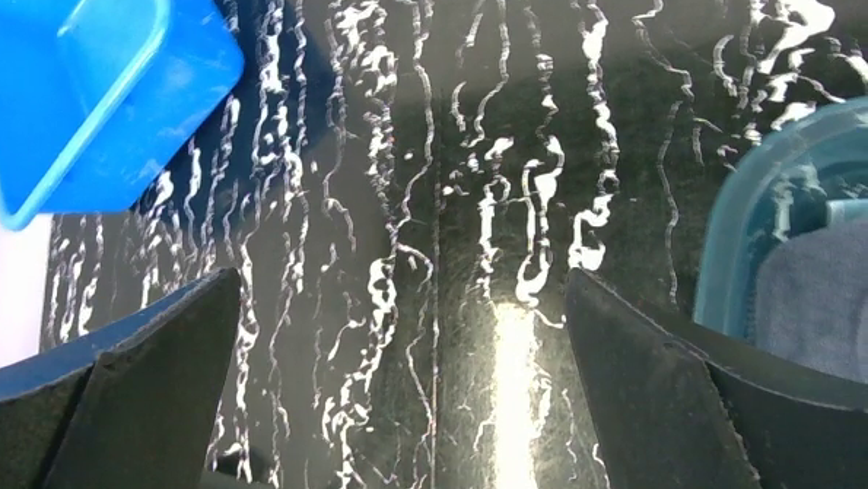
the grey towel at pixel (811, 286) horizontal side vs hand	right
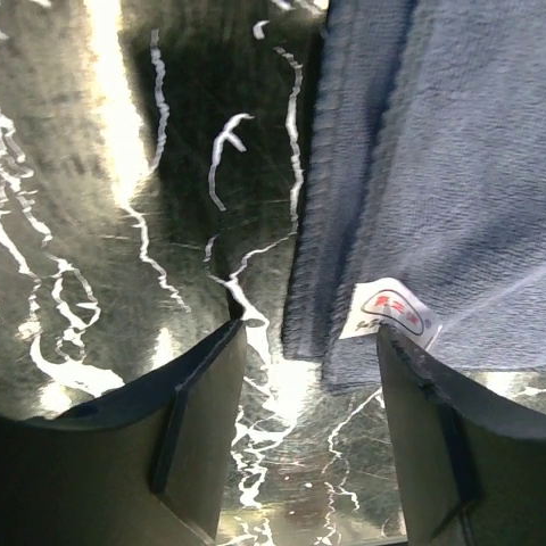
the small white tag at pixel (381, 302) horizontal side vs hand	right
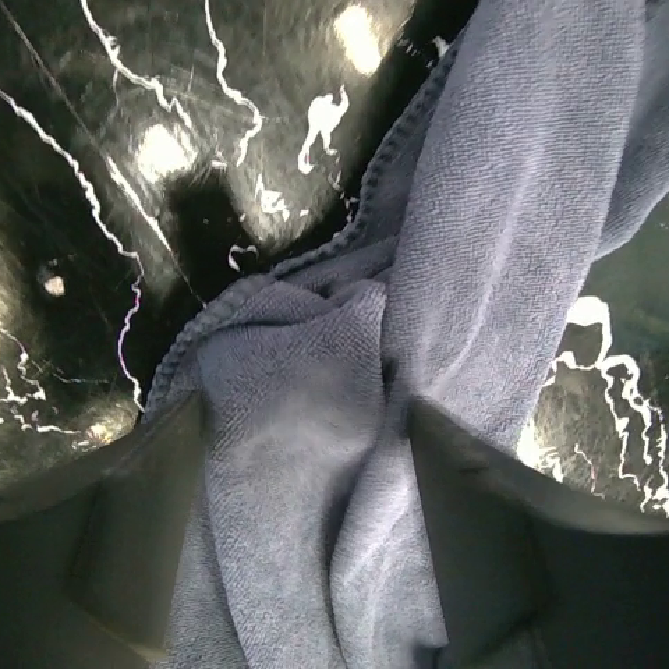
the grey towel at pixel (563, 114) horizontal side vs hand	right
